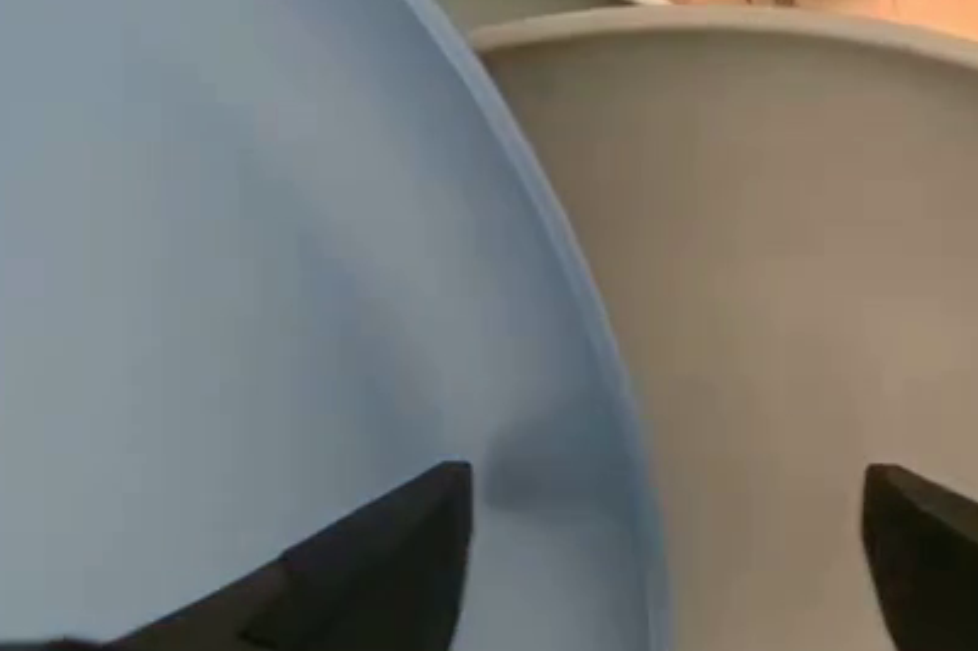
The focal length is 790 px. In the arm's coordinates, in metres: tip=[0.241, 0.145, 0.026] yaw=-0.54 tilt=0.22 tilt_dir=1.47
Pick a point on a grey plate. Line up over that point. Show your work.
Grey plate: pixel (908, 274)
Spot straight below the gripper: (670, 441)
Error right in the image ≈ 0.036 m
Error up in the image ≈ 0.029 m
Image right, in the arm's axes = (cos(yaw), sin(yaw)) = (cos(-0.54), sin(-0.54)) = (0.858, -0.514)
Image up, in the arm's axes = (-sin(yaw), cos(yaw)) = (0.514, 0.858)
Move = error right * image right + error up * image up = 0.036 * (0.858, -0.514) + 0.029 * (0.514, 0.858) = (0.046, 0.006) m
New position = tip + move = (0.241, 0.145) + (0.046, 0.006) = (0.287, 0.151) m
Length of the move = sqrt(0.046^2 + 0.006^2) = 0.046 m
Lined up before moving (within 0.02 m)? 0.046 >= 0.02, so no
